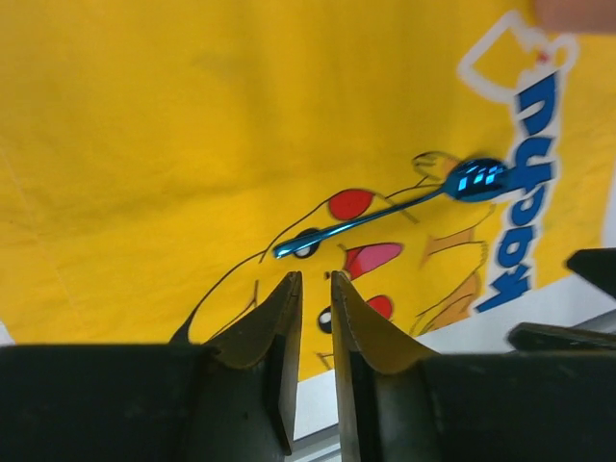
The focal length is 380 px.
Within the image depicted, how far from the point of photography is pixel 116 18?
20.6cm

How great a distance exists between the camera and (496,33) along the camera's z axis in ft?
0.926

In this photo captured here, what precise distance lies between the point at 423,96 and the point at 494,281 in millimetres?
211

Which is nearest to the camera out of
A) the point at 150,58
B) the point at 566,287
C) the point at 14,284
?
the point at 150,58

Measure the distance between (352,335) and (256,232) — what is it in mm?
201

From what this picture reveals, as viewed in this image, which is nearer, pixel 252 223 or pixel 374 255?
pixel 252 223

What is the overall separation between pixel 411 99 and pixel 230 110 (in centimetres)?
13.4

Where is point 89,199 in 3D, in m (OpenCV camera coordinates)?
(-0.141, -0.020, 0.234)

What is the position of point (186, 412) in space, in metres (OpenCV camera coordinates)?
(-0.011, 0.016, 0.033)

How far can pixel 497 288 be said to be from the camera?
0.390m

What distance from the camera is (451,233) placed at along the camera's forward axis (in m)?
0.339

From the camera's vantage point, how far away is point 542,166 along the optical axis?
346 mm

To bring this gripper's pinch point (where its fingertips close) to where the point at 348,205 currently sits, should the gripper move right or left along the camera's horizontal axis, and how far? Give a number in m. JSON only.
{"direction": "right", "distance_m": 0.027}

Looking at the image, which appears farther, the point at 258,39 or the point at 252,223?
the point at 252,223

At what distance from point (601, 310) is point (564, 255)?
0.136 m

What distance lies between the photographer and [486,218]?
346mm

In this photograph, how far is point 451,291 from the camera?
368 mm

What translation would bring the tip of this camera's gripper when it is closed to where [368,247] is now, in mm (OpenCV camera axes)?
(45, -6, 166)

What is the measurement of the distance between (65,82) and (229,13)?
10.1cm

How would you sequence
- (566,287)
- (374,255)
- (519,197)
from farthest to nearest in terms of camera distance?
(566,287) > (519,197) > (374,255)

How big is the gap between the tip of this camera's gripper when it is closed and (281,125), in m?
0.142

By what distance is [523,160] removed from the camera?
0.336 m

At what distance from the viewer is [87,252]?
0.804ft

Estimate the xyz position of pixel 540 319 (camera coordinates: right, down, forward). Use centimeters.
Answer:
(26.7, 10.3, 43.7)

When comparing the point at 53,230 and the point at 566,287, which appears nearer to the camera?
the point at 53,230

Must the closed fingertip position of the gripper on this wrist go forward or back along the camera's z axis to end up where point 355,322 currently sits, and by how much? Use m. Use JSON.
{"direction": "back", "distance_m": 0.057}

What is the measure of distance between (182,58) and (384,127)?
0.146 m
